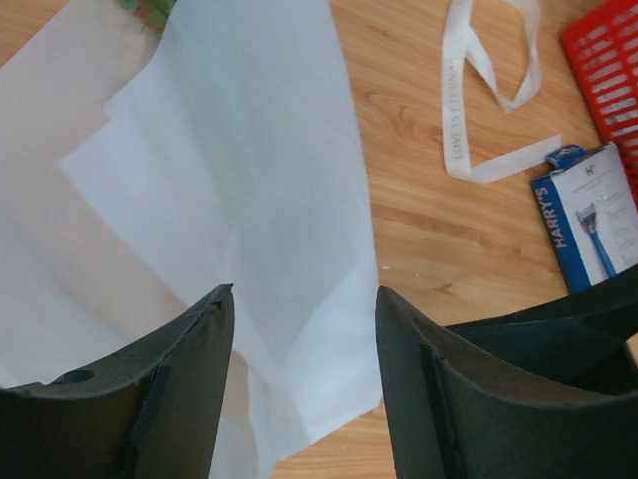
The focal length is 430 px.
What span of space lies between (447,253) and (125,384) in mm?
421

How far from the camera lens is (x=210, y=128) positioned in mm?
362

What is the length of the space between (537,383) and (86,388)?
0.241 feet

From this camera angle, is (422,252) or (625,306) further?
(422,252)

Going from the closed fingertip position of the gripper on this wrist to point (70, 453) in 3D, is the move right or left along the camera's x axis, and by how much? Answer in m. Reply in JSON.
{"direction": "left", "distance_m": 0.025}

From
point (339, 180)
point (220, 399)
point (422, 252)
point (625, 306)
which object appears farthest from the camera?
point (422, 252)

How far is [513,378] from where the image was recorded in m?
0.077

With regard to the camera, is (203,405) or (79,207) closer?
(203,405)

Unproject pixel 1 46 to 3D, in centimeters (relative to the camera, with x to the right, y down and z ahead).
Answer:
(-23.1, -14.0, 30.5)

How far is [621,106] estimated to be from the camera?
50.1 centimetres

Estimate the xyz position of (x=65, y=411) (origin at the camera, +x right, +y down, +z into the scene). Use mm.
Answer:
(-27, 18, 45)

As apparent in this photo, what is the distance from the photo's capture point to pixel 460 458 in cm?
6.8

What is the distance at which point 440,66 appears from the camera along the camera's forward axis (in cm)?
45.9

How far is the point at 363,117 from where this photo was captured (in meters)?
0.420

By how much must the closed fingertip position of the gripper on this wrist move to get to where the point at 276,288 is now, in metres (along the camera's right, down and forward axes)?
(-0.032, 0.025, 0.230)

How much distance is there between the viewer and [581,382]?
21.5 centimetres

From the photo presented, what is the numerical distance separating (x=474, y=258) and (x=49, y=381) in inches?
16.02

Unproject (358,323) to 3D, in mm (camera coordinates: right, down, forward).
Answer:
(37, 80, 409)

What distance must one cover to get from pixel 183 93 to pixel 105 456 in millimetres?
344

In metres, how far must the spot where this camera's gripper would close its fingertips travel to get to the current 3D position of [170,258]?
0.227

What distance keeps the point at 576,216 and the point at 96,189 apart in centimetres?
48.5

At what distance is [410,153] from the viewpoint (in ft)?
1.442

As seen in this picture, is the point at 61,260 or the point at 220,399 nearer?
the point at 220,399

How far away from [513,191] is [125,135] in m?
0.407

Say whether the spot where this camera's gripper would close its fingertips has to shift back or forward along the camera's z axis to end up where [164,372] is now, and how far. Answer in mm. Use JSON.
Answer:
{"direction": "back", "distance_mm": 73}

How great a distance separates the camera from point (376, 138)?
42.4cm

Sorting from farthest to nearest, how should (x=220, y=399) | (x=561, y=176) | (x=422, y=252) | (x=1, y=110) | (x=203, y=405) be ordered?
(x=561, y=176) → (x=422, y=252) → (x=1, y=110) → (x=220, y=399) → (x=203, y=405)
